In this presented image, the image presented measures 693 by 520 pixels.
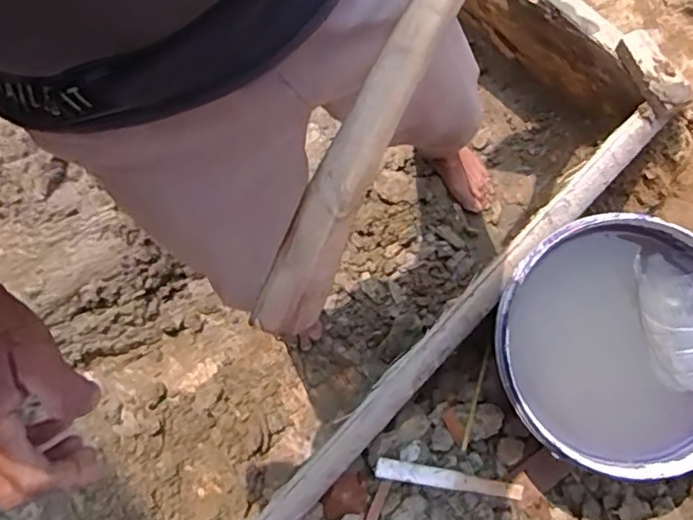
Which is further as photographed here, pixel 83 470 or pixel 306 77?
pixel 306 77

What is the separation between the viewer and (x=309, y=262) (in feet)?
1.190

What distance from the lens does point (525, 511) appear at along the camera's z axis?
0.919 metres

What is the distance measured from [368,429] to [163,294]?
1.741 feet

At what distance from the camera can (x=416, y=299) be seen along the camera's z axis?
107.8 centimetres

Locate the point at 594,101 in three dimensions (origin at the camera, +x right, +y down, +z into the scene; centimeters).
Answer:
(46.4, -29.6, 101.8)

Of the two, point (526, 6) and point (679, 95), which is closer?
point (679, 95)

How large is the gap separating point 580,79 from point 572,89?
44mm

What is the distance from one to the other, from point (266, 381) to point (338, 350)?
14.4cm

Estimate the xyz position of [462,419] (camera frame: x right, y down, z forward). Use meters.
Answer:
(0.189, 0.248, 0.938)

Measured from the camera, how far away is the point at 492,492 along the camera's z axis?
0.920 m

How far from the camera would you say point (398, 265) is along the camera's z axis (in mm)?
1088

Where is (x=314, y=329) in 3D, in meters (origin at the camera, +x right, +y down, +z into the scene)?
(-0.052, 0.126, 1.154)

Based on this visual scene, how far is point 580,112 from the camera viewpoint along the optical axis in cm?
108.0

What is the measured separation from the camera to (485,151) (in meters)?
1.170

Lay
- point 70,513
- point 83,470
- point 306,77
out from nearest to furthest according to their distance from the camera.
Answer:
point 83,470 < point 306,77 < point 70,513

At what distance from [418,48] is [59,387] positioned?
1.041 feet

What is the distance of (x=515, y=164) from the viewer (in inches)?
45.04

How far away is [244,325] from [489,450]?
52.2 cm

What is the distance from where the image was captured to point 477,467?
0.942 m

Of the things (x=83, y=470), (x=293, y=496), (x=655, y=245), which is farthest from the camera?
(x=293, y=496)

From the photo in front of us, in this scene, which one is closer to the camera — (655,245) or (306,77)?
(306,77)

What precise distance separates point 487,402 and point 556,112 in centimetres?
58.0
